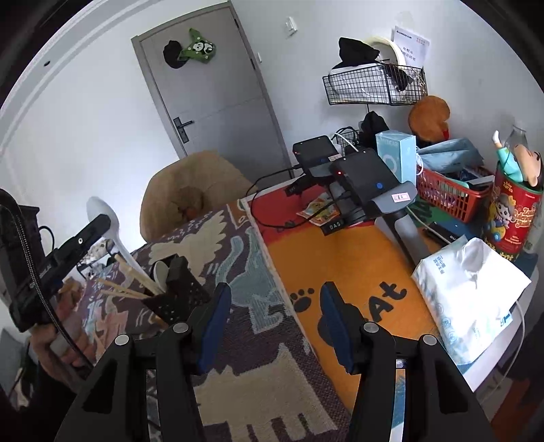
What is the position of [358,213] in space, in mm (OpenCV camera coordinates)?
(113, -28, 271)

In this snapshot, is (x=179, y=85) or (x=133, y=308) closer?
(x=133, y=308)

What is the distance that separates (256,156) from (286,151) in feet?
0.850

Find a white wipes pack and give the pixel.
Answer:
[469, 292]

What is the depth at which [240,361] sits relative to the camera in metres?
0.230

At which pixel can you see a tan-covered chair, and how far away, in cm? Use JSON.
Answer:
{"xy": [190, 190], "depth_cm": 72.2}

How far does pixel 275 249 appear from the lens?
0.387 meters

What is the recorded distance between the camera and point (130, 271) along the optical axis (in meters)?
0.171

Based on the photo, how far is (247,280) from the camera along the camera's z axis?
0.338 meters

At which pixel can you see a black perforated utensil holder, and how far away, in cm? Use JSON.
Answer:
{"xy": [180, 292], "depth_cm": 22.2}

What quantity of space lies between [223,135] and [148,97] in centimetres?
72.2

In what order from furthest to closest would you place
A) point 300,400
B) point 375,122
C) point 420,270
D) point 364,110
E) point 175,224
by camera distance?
point 175,224
point 364,110
point 375,122
point 420,270
point 300,400

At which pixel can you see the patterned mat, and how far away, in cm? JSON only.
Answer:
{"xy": [245, 381], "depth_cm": 20.6}

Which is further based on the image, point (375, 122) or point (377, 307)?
point (375, 122)

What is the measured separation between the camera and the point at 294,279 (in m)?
0.321

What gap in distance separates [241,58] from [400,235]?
66.90 inches

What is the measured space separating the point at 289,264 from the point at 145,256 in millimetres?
439

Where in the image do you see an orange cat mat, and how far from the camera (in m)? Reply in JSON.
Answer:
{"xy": [340, 265], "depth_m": 0.313}

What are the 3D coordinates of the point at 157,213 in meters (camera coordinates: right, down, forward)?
(-0.469, -0.083, 0.739)

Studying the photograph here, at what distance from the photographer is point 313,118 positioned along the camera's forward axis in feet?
3.103

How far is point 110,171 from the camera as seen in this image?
1.317 metres

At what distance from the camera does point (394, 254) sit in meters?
0.291
